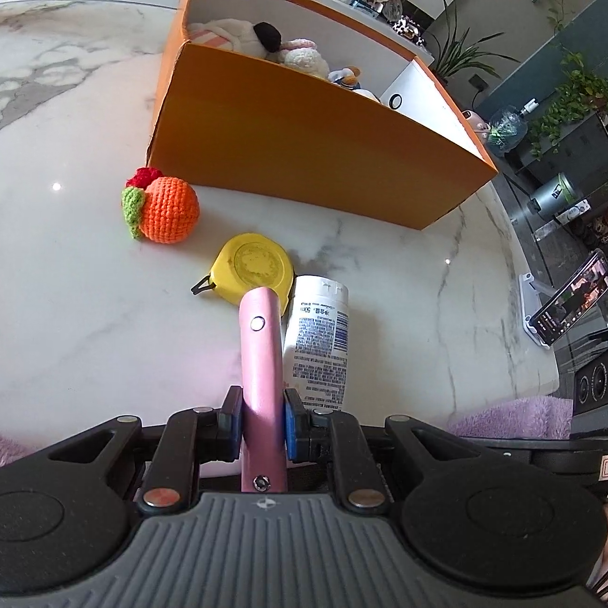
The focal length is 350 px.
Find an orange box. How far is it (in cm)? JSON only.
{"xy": [236, 121], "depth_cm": 18.7}
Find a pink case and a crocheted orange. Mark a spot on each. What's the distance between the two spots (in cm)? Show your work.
Pink case: at (263, 450), depth ~ 12.2 cm
Crocheted orange: at (164, 212), depth ~ 18.4 cm
Offset in the image plane ~ 12.0 cm
Depth offset = 18.4 - 12.2 = 6.2 cm
Total distance = sqrt(offset in the image plane**2 + depth offset**2) = sqrt(12.0**2 + 6.2**2) = 13.5 cm
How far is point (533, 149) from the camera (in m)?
1.816
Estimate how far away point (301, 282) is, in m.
0.208
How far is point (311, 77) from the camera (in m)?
0.161
